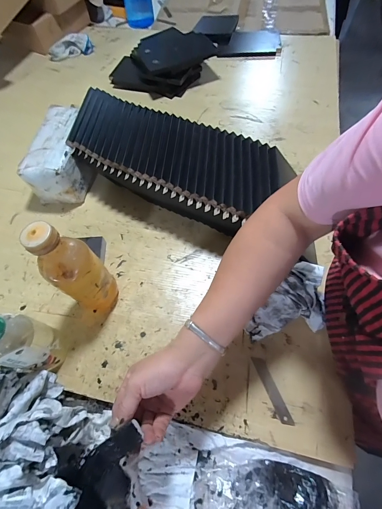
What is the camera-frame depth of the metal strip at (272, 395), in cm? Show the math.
Opposite edges: (255, 357), (288, 425)
Physical size parallel to the image plane: about 11.6 cm
Size in the image = sqrt((288 - 255)^2 + (425 - 357)^2) = 76 px
Focal length: about 270 px
Distance = focal length * physical size / size in the image = 270 * 11.6 / 76 = 41.2 cm
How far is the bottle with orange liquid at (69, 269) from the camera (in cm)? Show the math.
Opposite edges: (22, 230), (117, 301)
Physical size parallel to the image plane: about 18.1 cm
Size in the image = sqrt((117 - 22)^2 + (301 - 230)^2) = 119 px
Distance = focal length * physical size / size in the image = 270 * 18.1 / 119 = 41.1 cm
